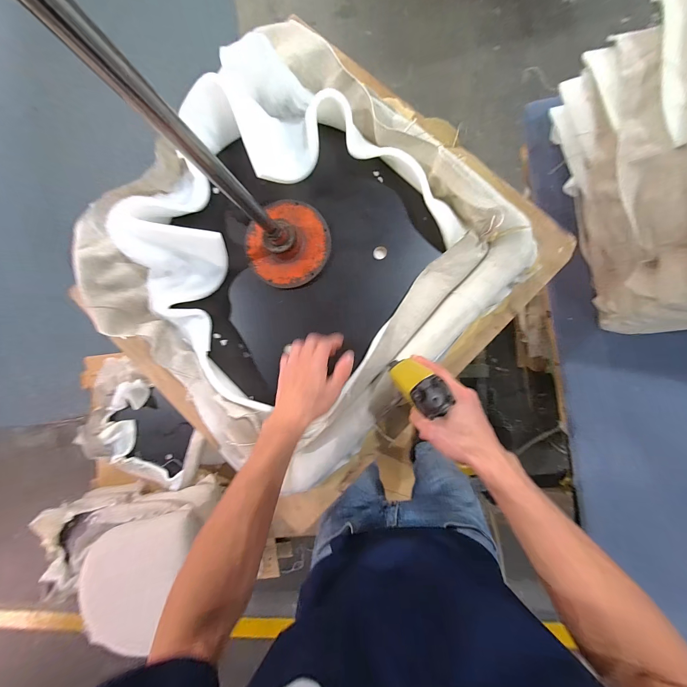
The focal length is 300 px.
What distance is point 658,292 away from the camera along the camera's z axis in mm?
522

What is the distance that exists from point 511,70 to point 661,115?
1.496 m

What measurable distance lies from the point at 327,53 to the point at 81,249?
19.18 inches

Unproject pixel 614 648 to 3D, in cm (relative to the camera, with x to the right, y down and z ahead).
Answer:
(23.7, 26.7, 26.2)

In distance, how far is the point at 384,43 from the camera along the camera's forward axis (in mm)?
1688

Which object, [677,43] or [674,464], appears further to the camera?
[674,464]

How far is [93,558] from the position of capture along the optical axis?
1.110m

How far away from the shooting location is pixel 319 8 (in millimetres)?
1639

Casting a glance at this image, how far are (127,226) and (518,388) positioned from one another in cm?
160.7

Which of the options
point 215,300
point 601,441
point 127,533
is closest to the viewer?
point 215,300

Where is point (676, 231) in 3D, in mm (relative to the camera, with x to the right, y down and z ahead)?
(527, -177, 475)

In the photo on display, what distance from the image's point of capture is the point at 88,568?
3.614 feet

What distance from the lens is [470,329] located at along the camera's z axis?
48.1 centimetres

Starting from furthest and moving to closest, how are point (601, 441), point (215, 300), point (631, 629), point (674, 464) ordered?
point (674, 464) > point (601, 441) > point (215, 300) > point (631, 629)

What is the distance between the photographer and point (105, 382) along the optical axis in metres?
1.267

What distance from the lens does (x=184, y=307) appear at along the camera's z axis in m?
0.478

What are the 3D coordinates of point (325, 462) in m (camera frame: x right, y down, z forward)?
(-0.028, 0.188, 0.475)

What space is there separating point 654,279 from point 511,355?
1.001 meters

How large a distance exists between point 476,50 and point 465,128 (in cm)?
38.3

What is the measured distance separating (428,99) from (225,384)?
1968 mm

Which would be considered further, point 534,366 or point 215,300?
point 534,366

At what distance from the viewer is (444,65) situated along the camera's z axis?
5.305 ft

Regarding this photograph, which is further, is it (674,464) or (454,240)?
(674,464)
